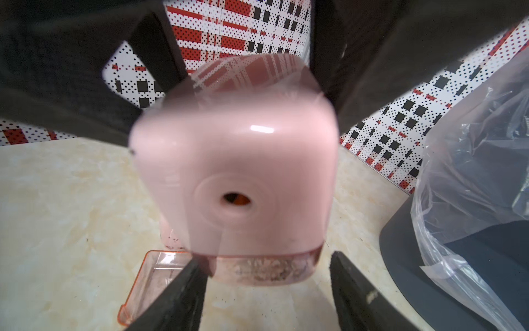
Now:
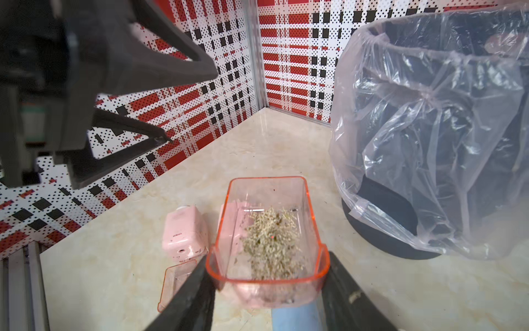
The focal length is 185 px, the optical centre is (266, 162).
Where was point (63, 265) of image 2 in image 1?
out of view
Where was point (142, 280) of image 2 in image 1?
[98, 254]
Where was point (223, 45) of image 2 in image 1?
[286, 27]
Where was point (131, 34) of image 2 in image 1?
moved
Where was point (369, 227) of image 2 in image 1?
[429, 293]
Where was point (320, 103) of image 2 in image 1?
[356, 131]
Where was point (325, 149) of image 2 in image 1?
[357, 180]
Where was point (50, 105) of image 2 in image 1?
moved
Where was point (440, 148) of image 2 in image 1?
out of view
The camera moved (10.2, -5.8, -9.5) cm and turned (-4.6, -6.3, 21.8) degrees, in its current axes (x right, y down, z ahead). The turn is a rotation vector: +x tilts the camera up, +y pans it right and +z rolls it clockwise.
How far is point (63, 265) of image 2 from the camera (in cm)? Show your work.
In image 1: out of view, so can't triangulate
Estimated depth ≈ 36.1 cm
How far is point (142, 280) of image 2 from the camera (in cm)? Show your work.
In image 1: (98, 254)
Lens distortion: small, but non-square pixels can throw off triangulation
Estimated depth ≈ 32.7 cm
